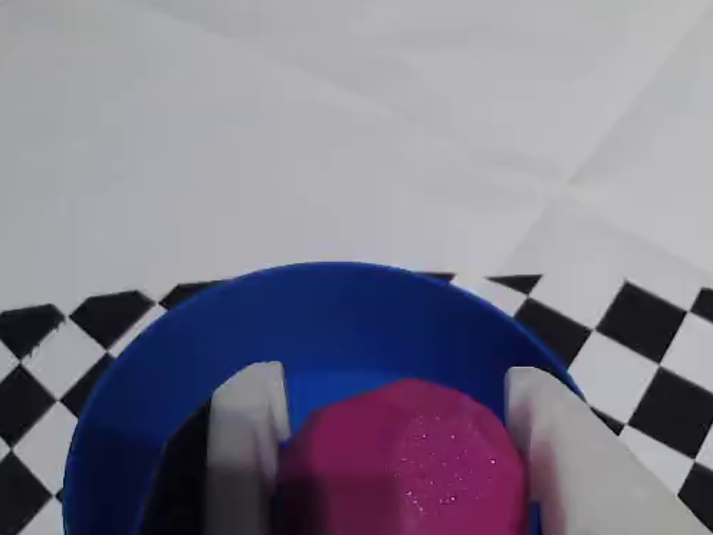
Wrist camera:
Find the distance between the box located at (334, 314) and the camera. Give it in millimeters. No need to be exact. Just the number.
178
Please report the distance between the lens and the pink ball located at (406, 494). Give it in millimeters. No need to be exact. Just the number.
91
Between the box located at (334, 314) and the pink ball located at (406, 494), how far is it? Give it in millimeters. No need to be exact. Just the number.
89
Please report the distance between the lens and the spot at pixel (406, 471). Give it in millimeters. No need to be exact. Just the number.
93
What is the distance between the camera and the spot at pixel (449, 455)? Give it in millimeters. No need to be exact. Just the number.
96
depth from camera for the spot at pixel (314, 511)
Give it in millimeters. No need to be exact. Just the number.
95
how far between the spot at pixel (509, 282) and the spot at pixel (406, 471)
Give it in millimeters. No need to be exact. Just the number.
127
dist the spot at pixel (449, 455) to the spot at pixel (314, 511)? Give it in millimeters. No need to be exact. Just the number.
19
